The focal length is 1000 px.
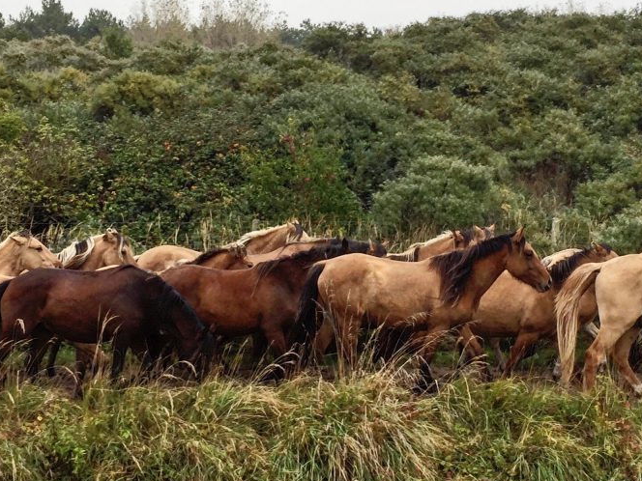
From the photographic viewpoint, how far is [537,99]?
93.8 ft

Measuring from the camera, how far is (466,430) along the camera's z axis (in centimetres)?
794

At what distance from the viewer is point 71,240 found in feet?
60.5

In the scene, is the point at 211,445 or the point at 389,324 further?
the point at 389,324

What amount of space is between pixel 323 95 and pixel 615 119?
859cm

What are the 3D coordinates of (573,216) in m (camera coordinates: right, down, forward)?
(4.95, -0.47, 19.38)

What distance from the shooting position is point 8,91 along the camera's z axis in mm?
27960

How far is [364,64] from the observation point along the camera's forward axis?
109ft

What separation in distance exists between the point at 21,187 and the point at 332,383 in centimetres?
1203

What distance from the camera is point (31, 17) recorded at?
2460 inches

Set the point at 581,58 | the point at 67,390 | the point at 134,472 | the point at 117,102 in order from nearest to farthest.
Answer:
1. the point at 134,472
2. the point at 67,390
3. the point at 117,102
4. the point at 581,58

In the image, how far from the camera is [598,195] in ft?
70.3

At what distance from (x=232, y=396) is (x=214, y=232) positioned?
33.1 feet

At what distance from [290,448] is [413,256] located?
498 cm

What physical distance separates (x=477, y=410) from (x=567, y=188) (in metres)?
16.4

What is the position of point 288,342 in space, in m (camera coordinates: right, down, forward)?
(-0.32, 1.02, 10.10)

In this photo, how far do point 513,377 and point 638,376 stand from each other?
2.33 m

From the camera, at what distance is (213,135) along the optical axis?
2127 cm

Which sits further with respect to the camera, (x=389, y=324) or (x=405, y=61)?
(x=405, y=61)

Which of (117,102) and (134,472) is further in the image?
(117,102)

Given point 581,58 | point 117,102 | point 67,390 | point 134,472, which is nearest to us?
point 134,472

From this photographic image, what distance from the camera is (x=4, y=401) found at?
8425 millimetres

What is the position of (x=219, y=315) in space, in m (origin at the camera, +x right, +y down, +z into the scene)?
(-1.01, 0.75, 10.16)
